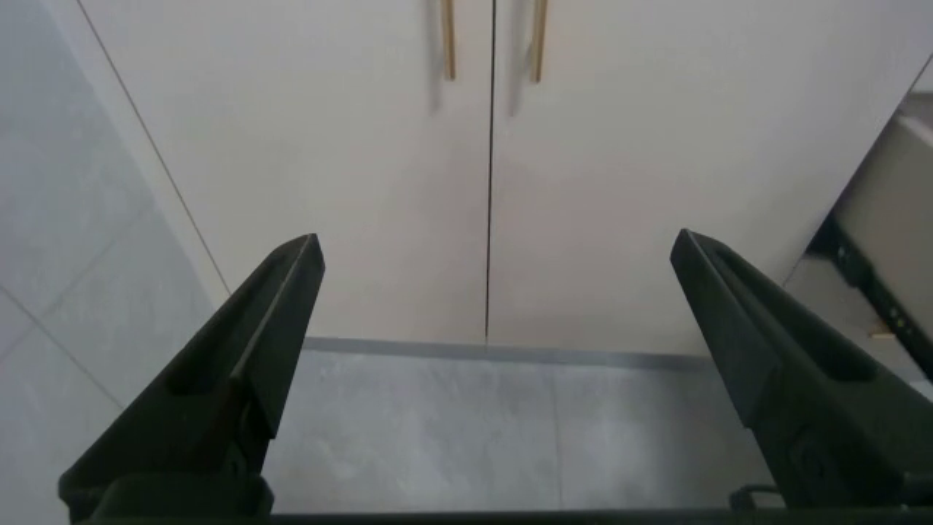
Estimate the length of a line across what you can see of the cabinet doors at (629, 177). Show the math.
Real size ≈ 41.5 cm
Edge pixels: (493, 177), (847, 177)
Apparent size = 847 - 493 = 354 px
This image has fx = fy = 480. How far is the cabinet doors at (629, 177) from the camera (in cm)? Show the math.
Distance from the camera = focal length × real size / apparent size = 480 × 41.5 / 354 = 56.3 cm
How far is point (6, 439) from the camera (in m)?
0.444
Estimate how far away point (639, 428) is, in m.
0.818
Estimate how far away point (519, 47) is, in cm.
46.7
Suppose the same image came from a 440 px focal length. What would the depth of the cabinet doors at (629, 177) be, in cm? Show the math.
Distance from the camera = focal length × real size / apparent size = 440 × 41.5 / 354 = 51.6 cm
